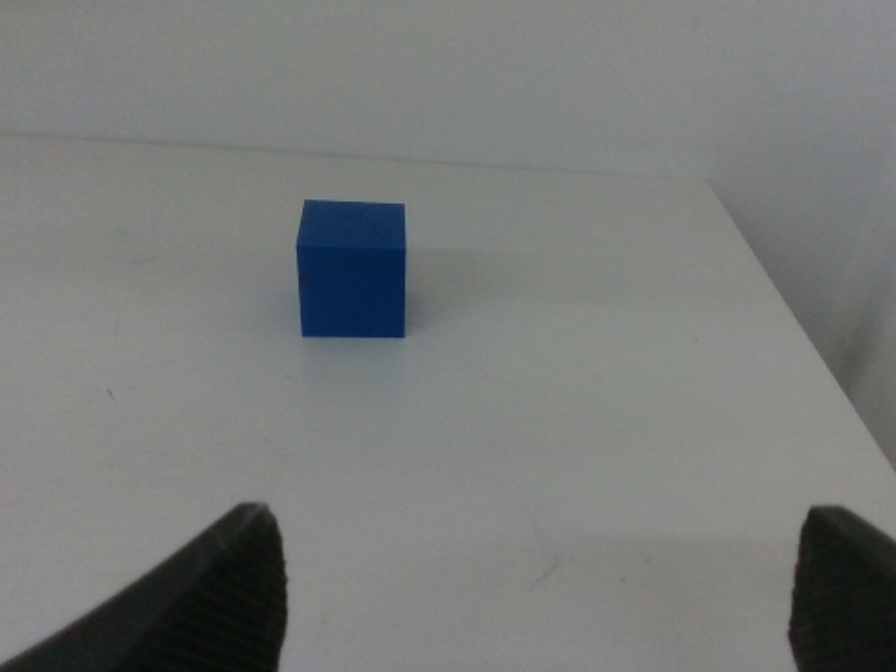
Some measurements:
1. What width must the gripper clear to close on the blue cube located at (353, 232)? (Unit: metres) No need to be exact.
Maybe 0.05 m.
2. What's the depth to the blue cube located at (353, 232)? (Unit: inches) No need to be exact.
Roughly 17 in.
